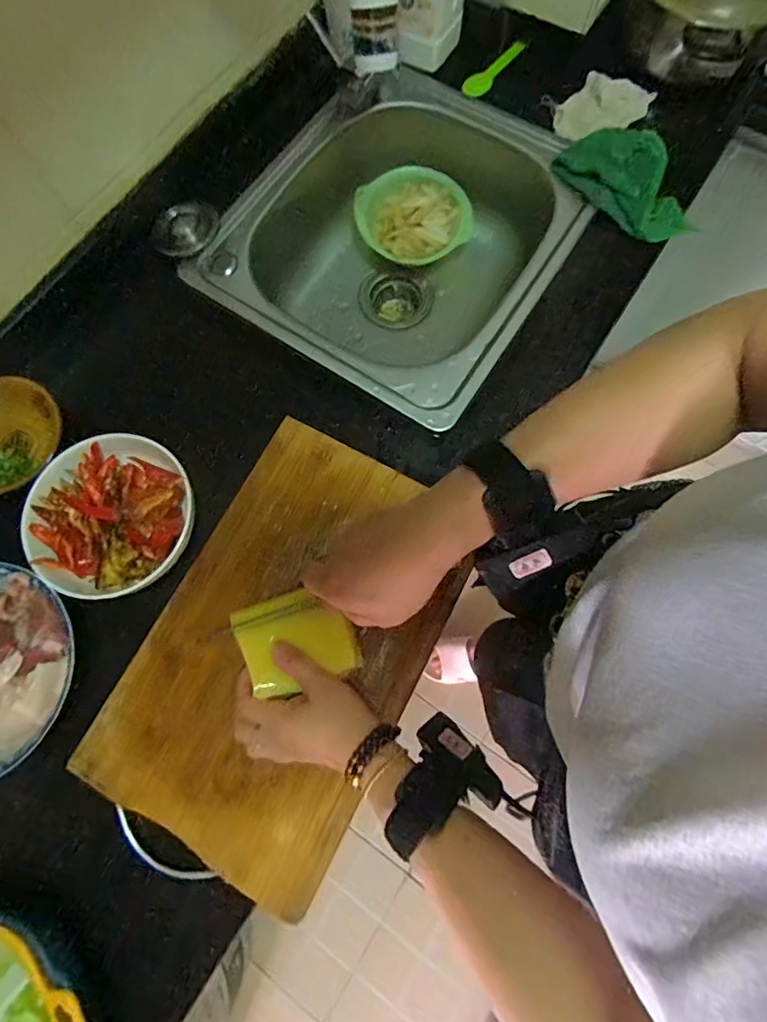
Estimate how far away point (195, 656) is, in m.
0.47
